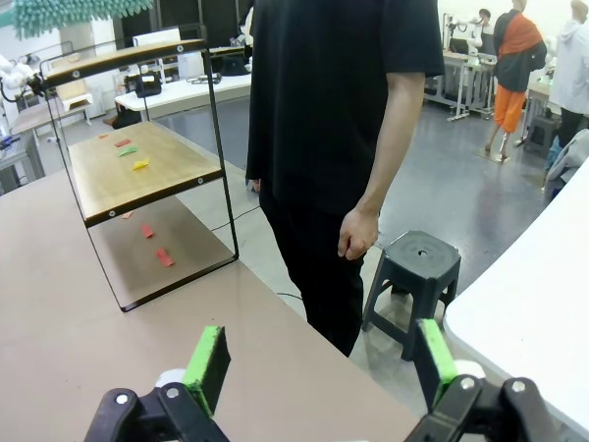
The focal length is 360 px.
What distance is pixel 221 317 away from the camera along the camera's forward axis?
474mm

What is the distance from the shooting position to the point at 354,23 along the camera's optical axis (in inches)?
20.90

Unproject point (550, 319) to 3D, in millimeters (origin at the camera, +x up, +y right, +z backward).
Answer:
(-147, 381, -414)

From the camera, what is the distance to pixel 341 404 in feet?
1.163

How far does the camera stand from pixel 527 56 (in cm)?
240.6

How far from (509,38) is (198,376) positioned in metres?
3.562

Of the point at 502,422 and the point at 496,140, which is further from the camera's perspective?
the point at 496,140

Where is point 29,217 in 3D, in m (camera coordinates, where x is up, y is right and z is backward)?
(0.011, -0.695, -0.744)

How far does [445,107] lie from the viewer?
15.218 feet

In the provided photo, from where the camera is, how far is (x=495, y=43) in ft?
9.036

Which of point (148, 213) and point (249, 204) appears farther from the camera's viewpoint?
point (249, 204)

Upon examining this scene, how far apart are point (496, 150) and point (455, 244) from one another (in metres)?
1.948

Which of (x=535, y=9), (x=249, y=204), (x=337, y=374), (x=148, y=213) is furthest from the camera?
(x=535, y=9)

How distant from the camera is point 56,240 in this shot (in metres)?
0.653

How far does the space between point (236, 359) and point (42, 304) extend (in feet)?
1.216

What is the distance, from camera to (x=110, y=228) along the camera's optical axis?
0.681 metres

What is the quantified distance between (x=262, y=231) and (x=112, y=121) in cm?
354.1
